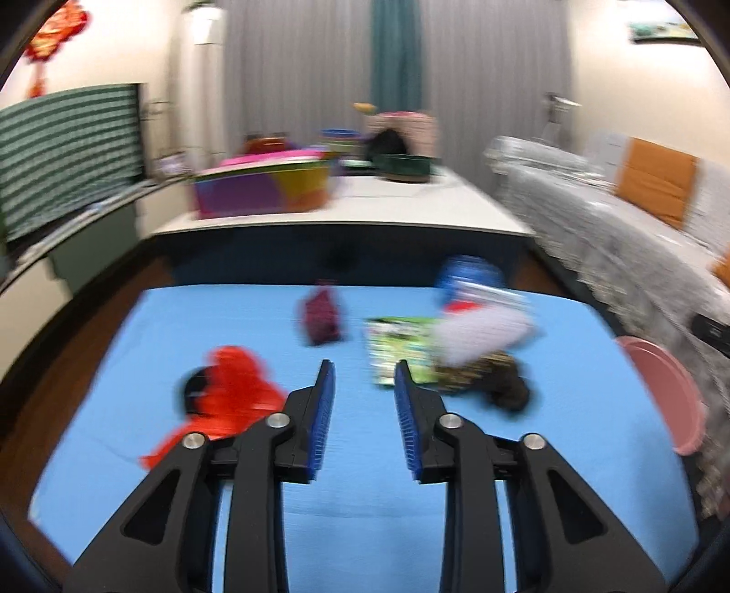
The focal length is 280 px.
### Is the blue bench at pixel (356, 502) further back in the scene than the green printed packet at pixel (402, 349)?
no

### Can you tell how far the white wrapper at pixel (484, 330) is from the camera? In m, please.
0.226 m

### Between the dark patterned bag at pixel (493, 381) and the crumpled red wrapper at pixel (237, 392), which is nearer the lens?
the crumpled red wrapper

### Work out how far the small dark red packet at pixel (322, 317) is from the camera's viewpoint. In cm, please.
30.1 cm

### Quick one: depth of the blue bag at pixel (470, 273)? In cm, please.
33.1 cm

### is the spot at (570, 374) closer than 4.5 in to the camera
no

